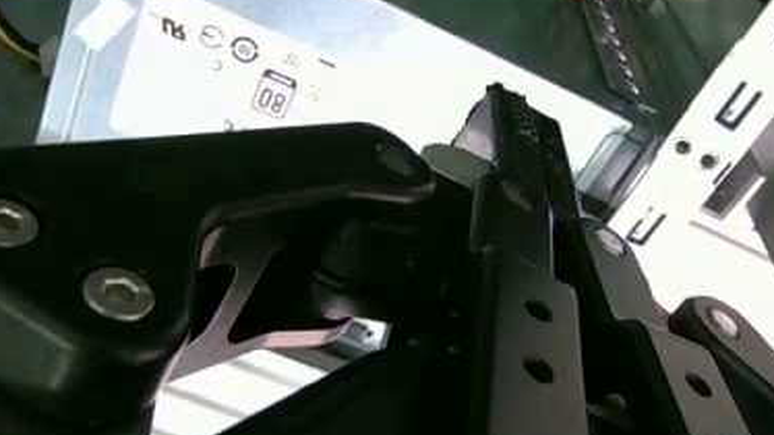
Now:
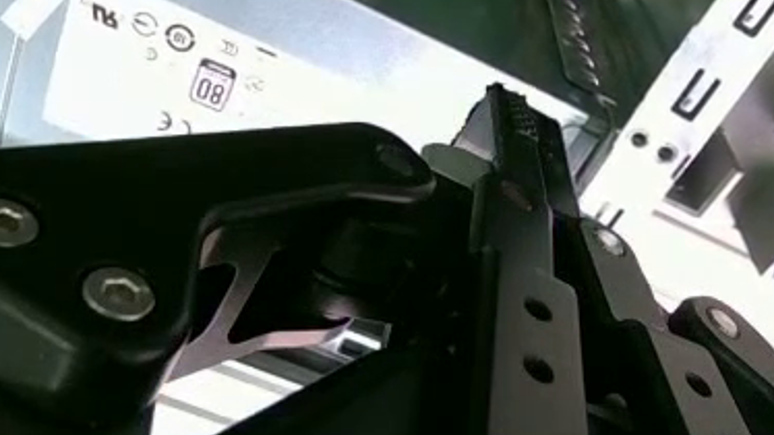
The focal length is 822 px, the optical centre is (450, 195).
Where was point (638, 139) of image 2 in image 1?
[682, 147]
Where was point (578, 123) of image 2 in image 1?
[622, 131]
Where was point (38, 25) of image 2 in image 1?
[109, 38]
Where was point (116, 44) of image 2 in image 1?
[183, 55]
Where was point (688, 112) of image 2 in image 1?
[730, 122]
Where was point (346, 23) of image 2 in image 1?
[404, 36]
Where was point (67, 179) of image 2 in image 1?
on the gripper
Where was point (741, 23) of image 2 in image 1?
out of view
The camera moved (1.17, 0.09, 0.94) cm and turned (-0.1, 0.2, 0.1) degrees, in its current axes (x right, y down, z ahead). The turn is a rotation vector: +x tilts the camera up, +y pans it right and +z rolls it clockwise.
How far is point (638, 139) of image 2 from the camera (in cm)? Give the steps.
Match in image 1: (682, 147)
Lens distortion: small
With the camera's turn undone = (682, 147) rotated by (0.1, -0.2, -0.1) degrees = (679, 145)
Disparity in x = 679 - 638 = 41 px
Pixels from centre = 679 - 450 = 229 px
Depth = (focal length * move right - pixels from centre * move ahead) / disparity = (822 * 1.17 - 229 * 0.94) / 41 = (961.74 - 215.26) / 41 = 746.48 / 41 = 18.2 cm
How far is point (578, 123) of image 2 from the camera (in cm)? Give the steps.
Match in image 1: (622, 131)
Lens distortion: small
With the camera's turn undone = (622, 131) rotated by (0.1, -0.2, -0.1) degrees = (619, 129)
Disparity in x = 619 - 578 = 41 px
Pixels from centre = 619 - 450 = 169 px
Depth = (focal length * move right - pixels from centre * move ahead) / disparity = (822 * 1.17 - 169 * 0.94) / 41 = (961.74 - 158.86) / 41 = 802.88 / 41 = 19.6 cm
